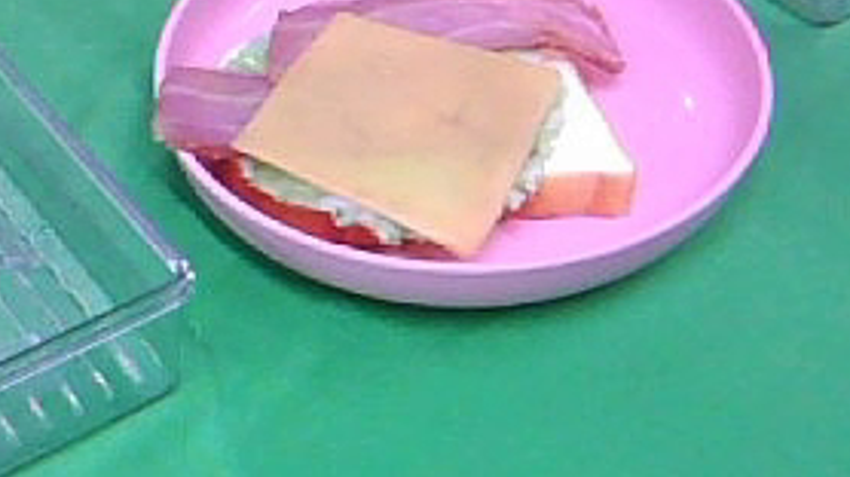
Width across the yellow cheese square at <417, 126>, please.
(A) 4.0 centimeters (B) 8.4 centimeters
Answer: B
